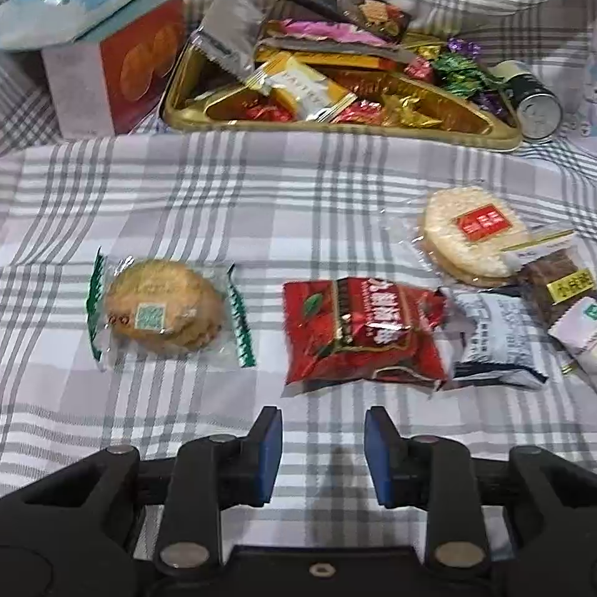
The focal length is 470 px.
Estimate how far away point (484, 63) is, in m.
0.431
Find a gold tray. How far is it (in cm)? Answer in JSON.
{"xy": [339, 124], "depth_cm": 33.0}
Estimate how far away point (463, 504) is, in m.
0.074
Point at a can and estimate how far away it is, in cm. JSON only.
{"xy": [536, 102], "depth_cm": 37.3}
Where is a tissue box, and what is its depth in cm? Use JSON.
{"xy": [114, 64], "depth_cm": 30.3}
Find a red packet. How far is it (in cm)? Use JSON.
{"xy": [364, 333], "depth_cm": 21.0}
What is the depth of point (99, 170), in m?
0.297
